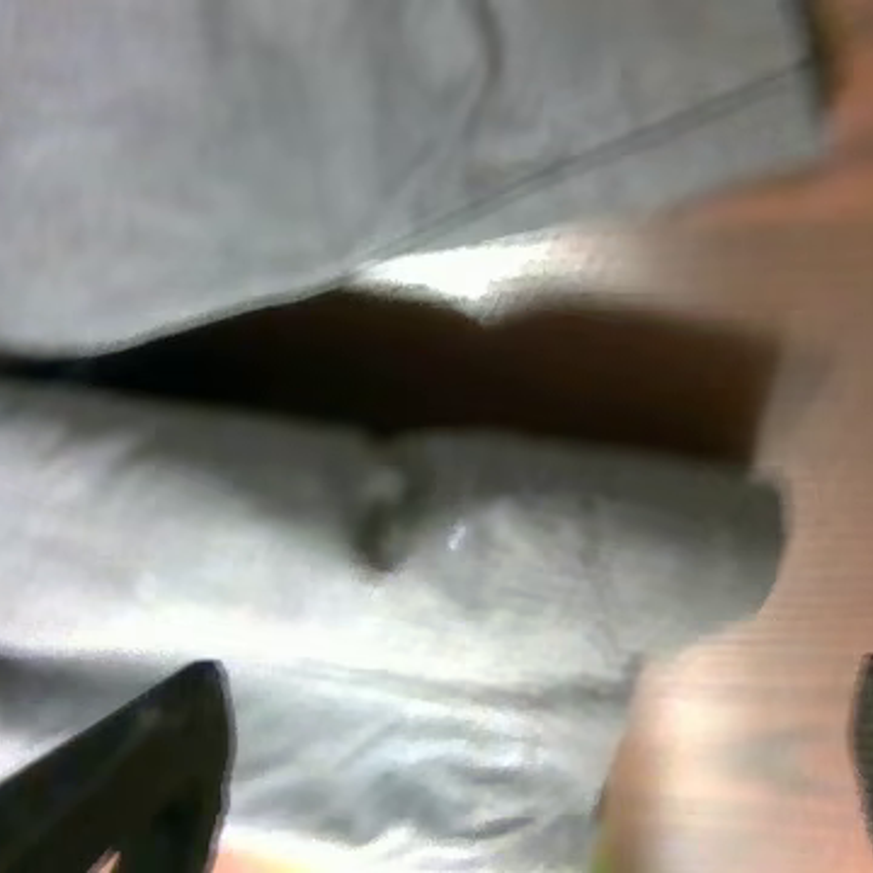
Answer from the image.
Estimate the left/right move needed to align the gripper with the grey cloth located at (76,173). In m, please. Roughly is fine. Left by 0.11 m.
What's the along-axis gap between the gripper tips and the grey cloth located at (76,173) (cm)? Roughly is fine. 12 cm.
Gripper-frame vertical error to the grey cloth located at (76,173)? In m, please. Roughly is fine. Up by 0.05 m.
